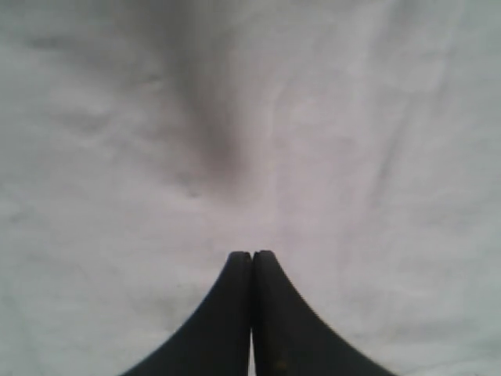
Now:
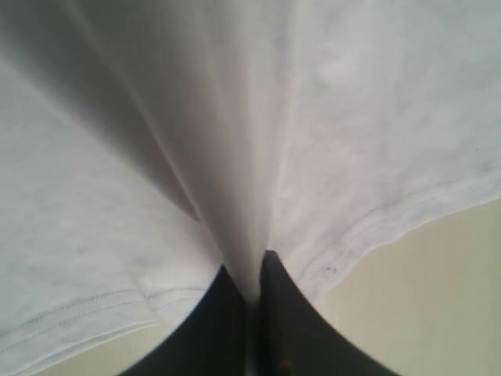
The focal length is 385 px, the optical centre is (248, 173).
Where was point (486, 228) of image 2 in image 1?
out of view
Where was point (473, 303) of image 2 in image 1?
out of view
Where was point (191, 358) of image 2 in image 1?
on the gripper
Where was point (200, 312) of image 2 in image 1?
on the gripper
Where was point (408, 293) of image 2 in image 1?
out of view
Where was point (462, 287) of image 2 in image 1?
out of view
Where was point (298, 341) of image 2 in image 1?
on the gripper
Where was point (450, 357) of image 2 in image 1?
out of view
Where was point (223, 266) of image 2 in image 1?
on the gripper
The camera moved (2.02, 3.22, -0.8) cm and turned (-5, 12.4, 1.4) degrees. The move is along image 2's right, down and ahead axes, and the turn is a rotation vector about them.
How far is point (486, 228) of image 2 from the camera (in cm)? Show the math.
In image 1: out of view, so can't triangulate
Estimated depth: about 23.6 cm
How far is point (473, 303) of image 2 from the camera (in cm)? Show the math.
In image 1: out of view, so can't triangulate
Estimated depth: about 26.0 cm
